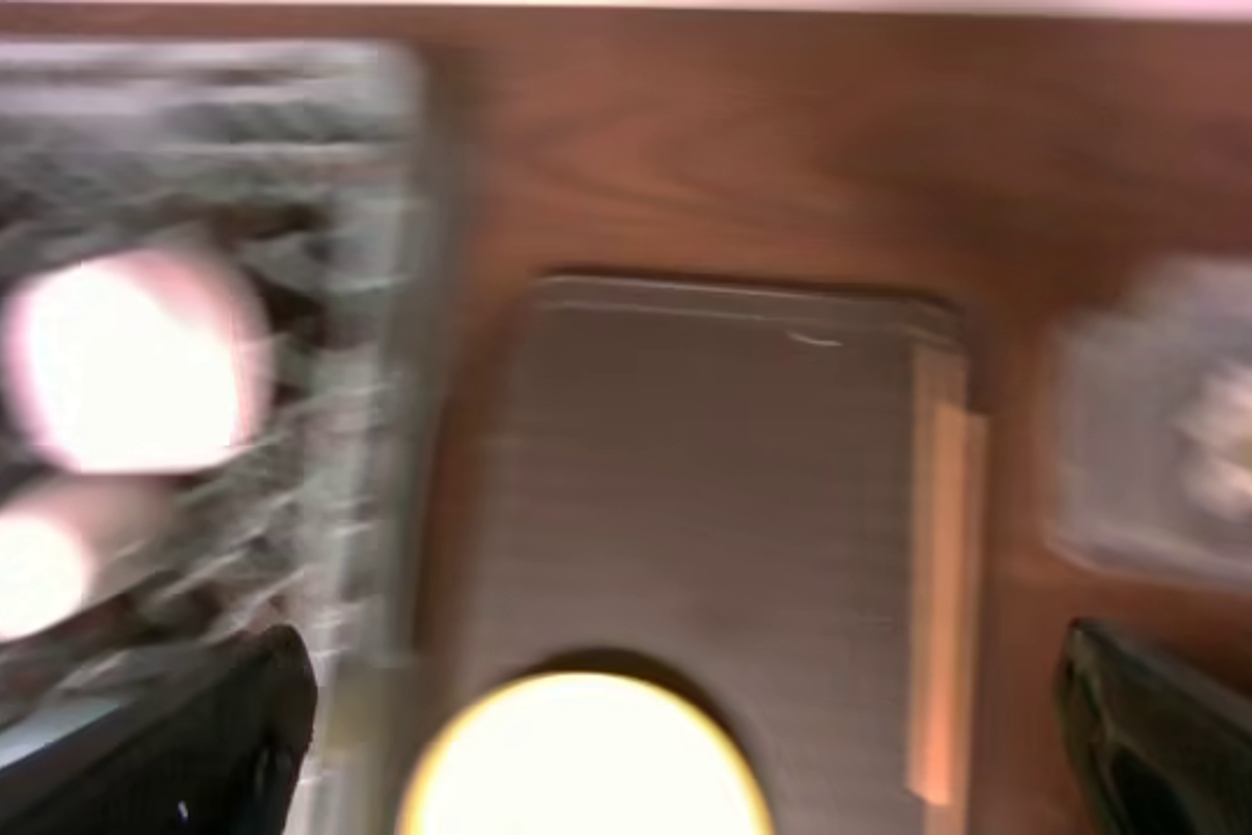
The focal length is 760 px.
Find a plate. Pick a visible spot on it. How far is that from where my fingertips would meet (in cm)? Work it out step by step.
Where the fingertips would meet: pixel (666, 690), depth ≈ 9.5 cm
Plate: pixel (571, 754), depth ≈ 40.7 cm
Ahead = object depth - fingertip depth = 40.7 - 9.5 = 31.2 cm
Right of the fingertips ≈ -5.2 cm
Down from the fingertips ≈ 15.0 cm
Total distance = √(ahead² + right² + down²) = √(31.2² + (-5.2)² + 15.0²) = 35.0 cm
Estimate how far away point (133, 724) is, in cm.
6.8
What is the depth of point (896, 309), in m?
0.436
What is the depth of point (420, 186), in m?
0.414
